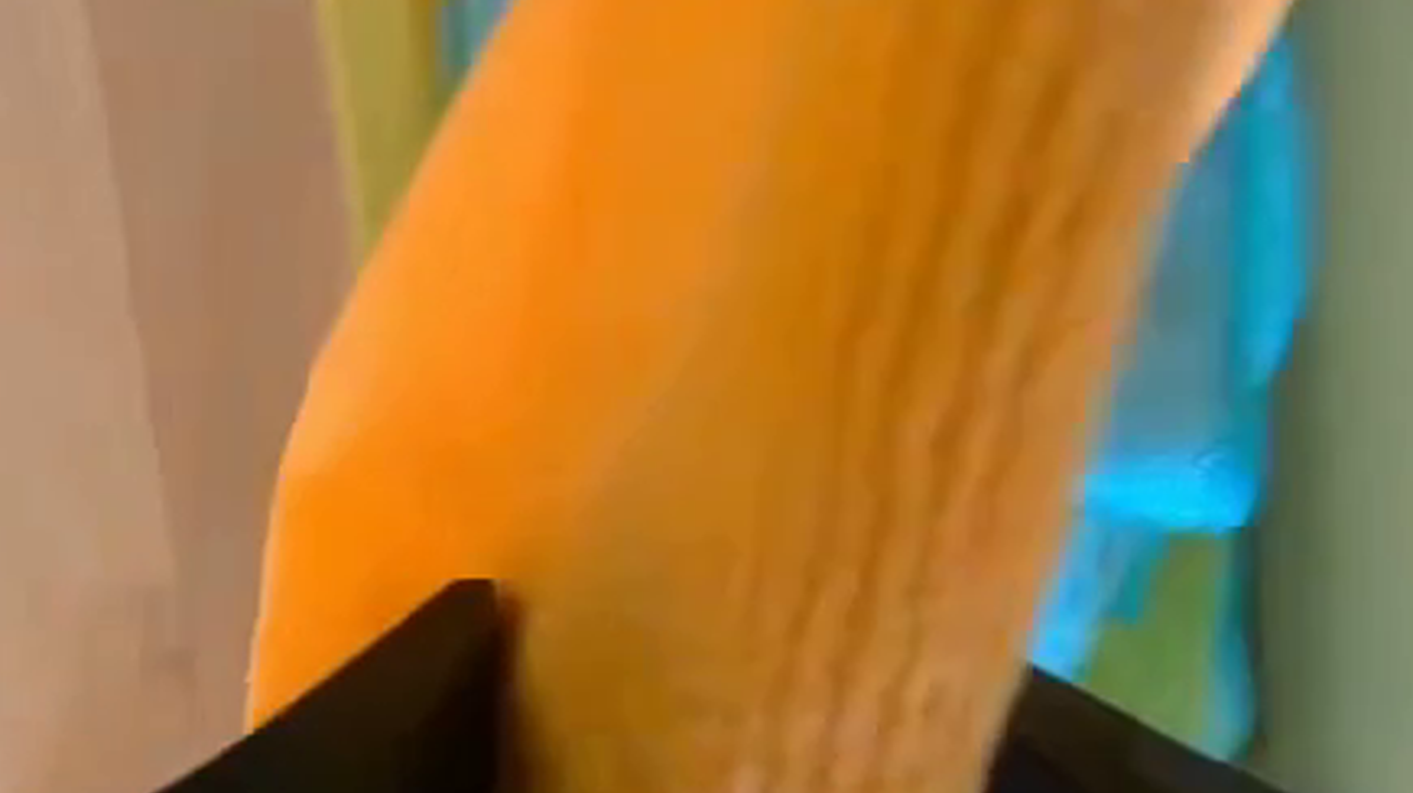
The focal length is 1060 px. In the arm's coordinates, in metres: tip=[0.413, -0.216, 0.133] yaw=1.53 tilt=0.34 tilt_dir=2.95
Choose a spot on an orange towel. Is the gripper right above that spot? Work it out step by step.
Orange towel: at (794, 456)
Spot straight below the gripper: (665, 670)
Gap right in the picture ~ 0.003 m
Gap up in the picture ~ 0.022 m
Picture right, in the arm's axes = (cos(yaw), sin(yaw)) = (cos(1.53), sin(1.53)) = (0.041, 0.999)
Picture up, in the arm's axes = (-sin(yaw), cos(yaw)) = (-0.999, 0.041)
Move = gap right * picture right + gap up * picture up = 0.003 * (0.041, 0.999) + 0.022 * (-0.999, 0.041) = (-0.022, 0.004) m
Target = tip + move = (0.413, -0.216) + (-0.022, 0.004) = (0.391, -0.212) m
Length of the move = sqrt((-0.022)**2 + 0.004**2) = 0.022 m
Lined up (within 0.02 m)? 0.022 >= 0.02, so no
